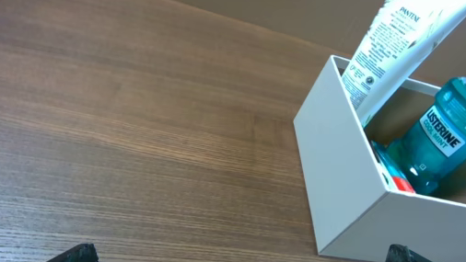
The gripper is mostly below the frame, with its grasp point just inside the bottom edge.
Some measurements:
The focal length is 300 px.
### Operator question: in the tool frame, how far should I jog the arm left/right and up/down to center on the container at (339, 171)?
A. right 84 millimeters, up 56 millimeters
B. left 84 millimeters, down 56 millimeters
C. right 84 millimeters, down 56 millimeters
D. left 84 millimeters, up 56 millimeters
C.

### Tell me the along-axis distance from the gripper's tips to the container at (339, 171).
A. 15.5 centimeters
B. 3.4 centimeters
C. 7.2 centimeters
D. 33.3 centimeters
A.

